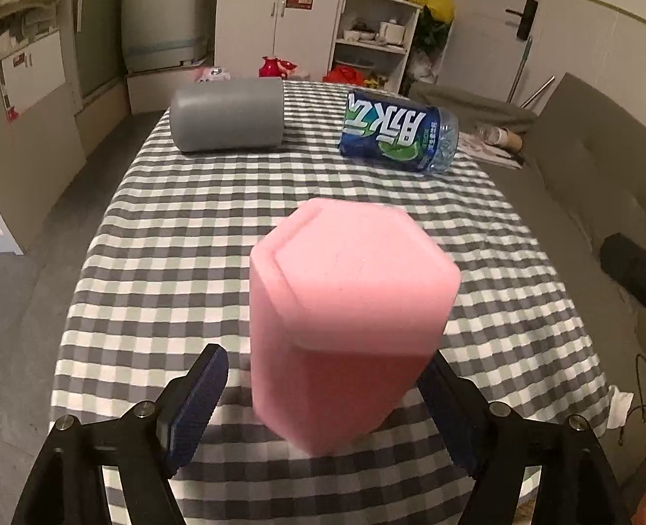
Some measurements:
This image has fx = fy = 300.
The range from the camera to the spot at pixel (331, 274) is 66 millimetres.
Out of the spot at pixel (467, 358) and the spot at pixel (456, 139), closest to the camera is the spot at pixel (467, 358).
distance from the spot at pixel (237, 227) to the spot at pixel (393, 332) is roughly 161 millimetres
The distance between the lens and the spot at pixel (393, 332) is 66 millimetres.
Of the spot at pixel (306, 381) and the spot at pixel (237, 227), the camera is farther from the spot at pixel (237, 227).
